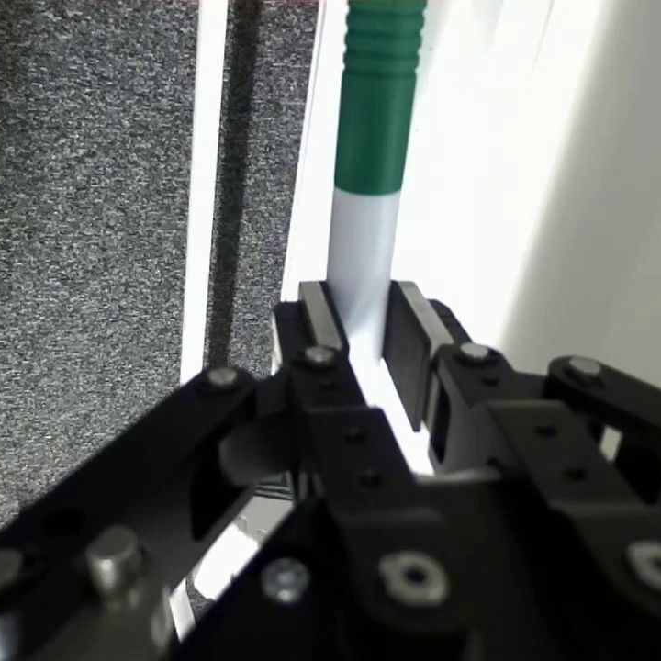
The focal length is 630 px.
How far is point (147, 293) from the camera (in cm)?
101.3
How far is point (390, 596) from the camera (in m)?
0.069
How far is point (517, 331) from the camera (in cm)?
67.5
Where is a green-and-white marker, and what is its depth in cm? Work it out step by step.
Pixel: (382, 42)
Endpoints: (335, 173), (401, 180)
Apparent size = sqrt((401 - 335)^2 + (180 - 173)^2) = 66 px
True size: about 1.6 cm
Depth = focal length * true size / apparent size = 630 * 1.6 / 66 = 15.3 cm
